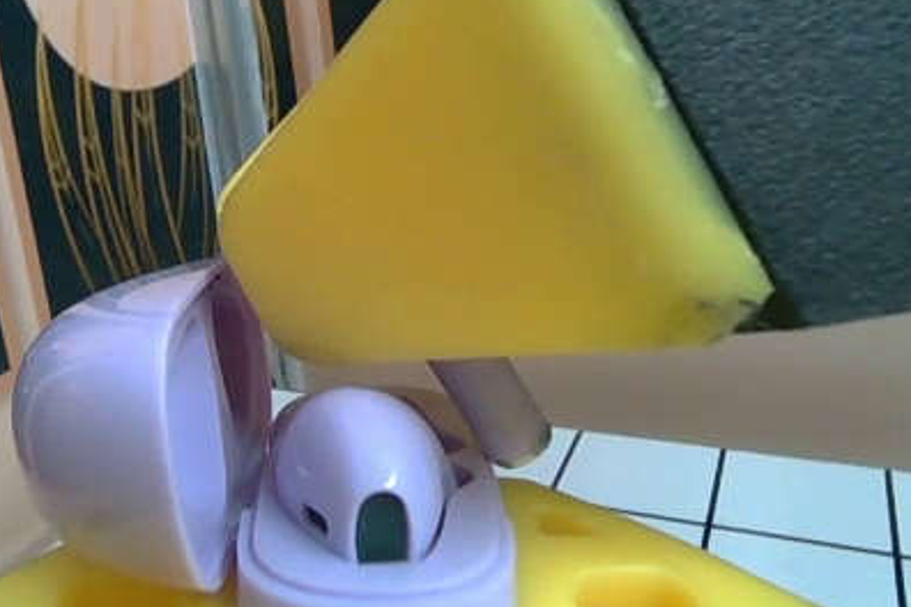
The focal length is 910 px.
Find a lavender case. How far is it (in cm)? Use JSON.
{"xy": [371, 582], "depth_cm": 6.0}
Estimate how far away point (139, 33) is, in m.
0.730
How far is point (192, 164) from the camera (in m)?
0.793
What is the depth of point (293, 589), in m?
0.060
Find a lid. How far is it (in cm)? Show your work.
Pixel: (129, 424)
Edges: (142, 279), (142, 578)
Span in pixels = 578 - 279 = 299 px
Real span: about 2.3 cm
Distance from the camera = focal length * real span / span in pixels = 910 * 2.3 / 299 = 7.0 cm
